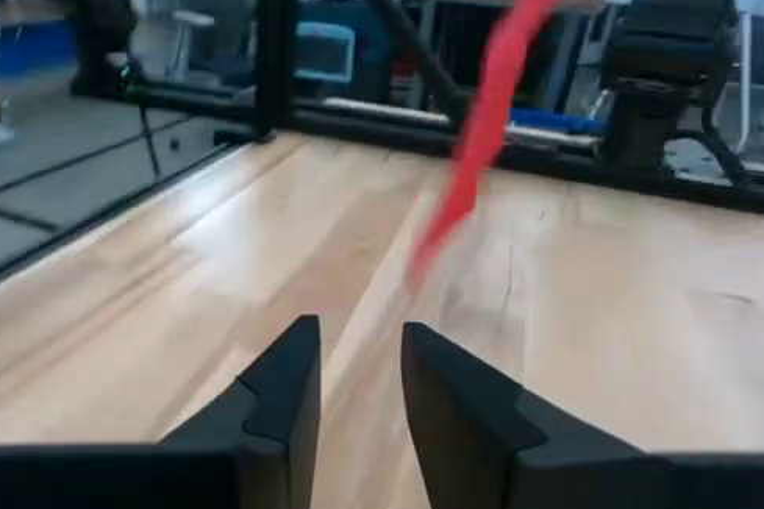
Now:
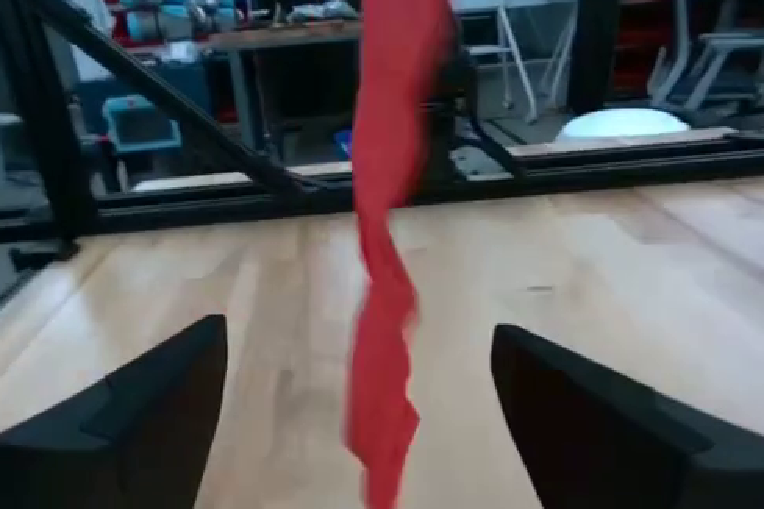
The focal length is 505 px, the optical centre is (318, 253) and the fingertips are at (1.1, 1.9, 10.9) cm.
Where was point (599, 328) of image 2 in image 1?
out of view
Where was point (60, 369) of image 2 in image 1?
[233, 241]
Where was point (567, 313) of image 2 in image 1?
out of view
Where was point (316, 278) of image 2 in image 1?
[492, 222]
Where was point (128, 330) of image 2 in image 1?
[308, 216]
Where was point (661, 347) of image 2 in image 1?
out of view
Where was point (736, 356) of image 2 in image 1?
out of view
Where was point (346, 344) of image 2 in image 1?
[514, 284]
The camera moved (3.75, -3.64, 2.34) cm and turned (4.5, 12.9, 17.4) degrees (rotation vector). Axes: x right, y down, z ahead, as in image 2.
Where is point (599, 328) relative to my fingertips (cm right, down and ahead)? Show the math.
In image 1: out of view, so can't triangulate
Depth by eye ≈ 28.5 cm
Right of the camera ≈ 16.0 cm
Down from the camera ≈ 4.3 cm
From the fingertips = (right, down, depth) - fingertips = (16.0, 4.3, 28.5) - (1.1, 1.9, 10.9) = (14.9, 2.4, 17.6) cm
Between the fingers? no
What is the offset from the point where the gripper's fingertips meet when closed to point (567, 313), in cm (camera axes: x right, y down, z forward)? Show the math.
In image 1: out of view, so can't triangulate
Depth by eye ≈ 30.2 cm
Right of the camera ≈ 15.1 cm
Down from the camera ≈ 3.6 cm
From the fingertips = (right, down, depth) - fingertips = (15.1, 3.6, 30.2) - (1.1, 1.9, 10.9) = (14.0, 1.7, 19.3) cm
Between the fingers? no
